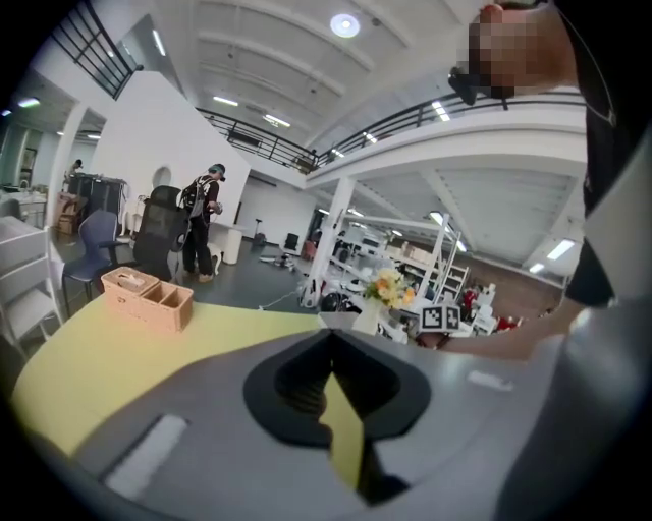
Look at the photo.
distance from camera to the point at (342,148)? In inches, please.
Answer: about 154.8 inches
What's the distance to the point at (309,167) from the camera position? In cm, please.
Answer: about 498.4 centimeters
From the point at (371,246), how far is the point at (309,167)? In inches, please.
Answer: about 170.0 inches
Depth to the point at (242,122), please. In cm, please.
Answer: about 340.9 centimeters
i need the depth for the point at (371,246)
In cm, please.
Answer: about 214.0 centimeters
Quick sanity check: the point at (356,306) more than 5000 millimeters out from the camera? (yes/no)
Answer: no
